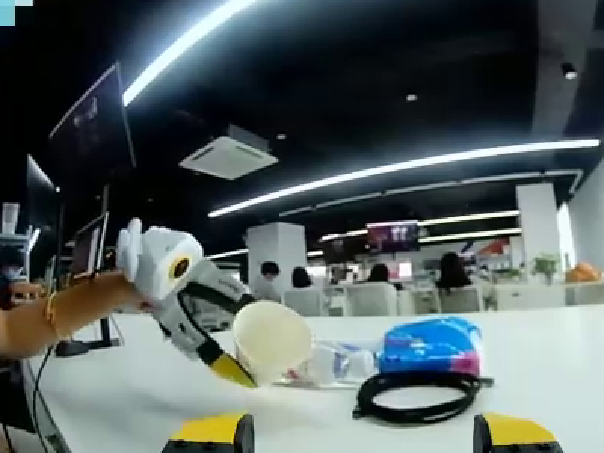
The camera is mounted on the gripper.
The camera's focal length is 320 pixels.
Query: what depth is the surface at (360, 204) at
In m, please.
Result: 5.61 metres.
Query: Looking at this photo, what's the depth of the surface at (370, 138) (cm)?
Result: The depth is 404 centimetres.
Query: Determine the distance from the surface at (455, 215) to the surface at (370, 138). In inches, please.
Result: Close to 89 inches.
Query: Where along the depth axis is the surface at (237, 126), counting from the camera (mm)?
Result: 3680 millimetres from the camera.
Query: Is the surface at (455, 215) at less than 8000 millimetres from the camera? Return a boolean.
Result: True
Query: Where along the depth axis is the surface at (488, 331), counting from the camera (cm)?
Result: The depth is 64 centimetres.
